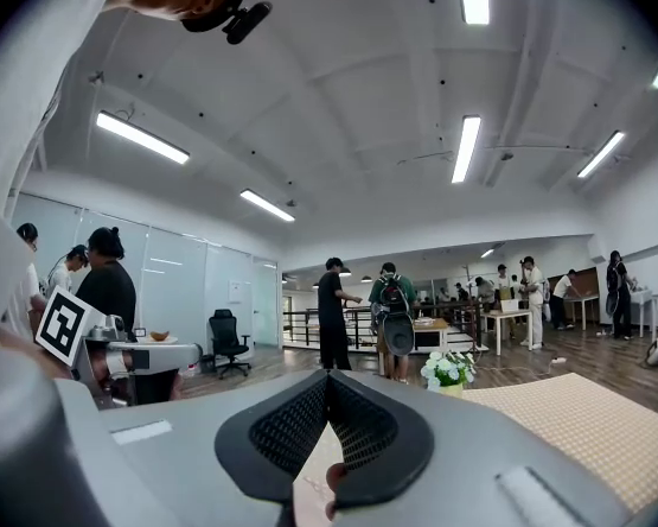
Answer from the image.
- the spot at (168, 267)/the spot at (319, 236) farther from lens: the spot at (319, 236)
- more remote of the spot at (462, 205) and the spot at (170, 222): the spot at (462, 205)
- distance from camera to the spot at (210, 165): 8.5 feet
- depth reading for the spot at (310, 366): 9.4 feet
- the spot at (370, 197) z distance from camera: 13.1 feet
